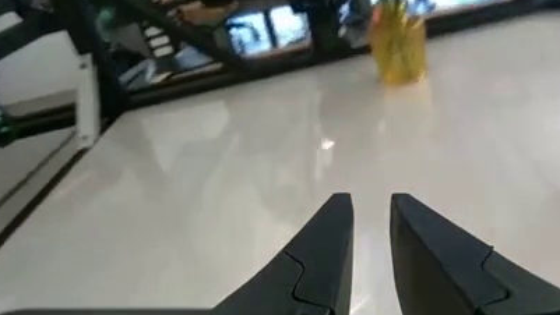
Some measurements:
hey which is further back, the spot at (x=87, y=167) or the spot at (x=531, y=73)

the spot at (x=87, y=167)

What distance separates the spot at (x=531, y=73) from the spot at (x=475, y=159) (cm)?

roughly 21.9 centimetres

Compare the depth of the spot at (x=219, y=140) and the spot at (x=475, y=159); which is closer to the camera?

the spot at (x=475, y=159)

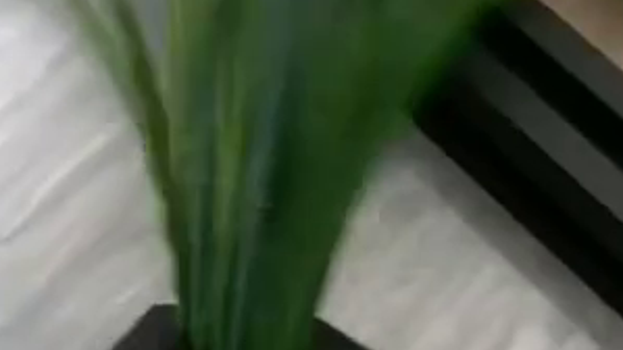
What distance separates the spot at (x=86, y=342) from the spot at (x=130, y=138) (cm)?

roughly 3.7 centimetres

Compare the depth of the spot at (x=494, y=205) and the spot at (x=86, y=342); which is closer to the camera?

the spot at (x=86, y=342)

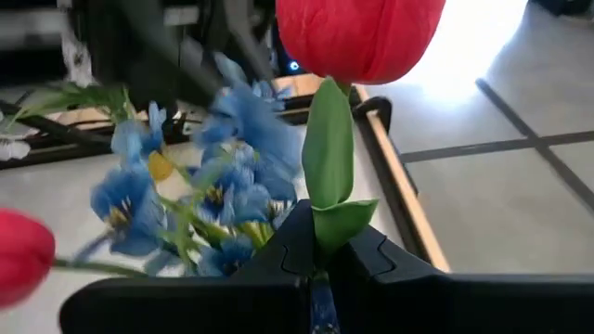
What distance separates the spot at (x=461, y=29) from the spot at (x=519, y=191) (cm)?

roughly 170.4 centimetres

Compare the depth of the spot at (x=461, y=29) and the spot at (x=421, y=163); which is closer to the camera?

the spot at (x=421, y=163)

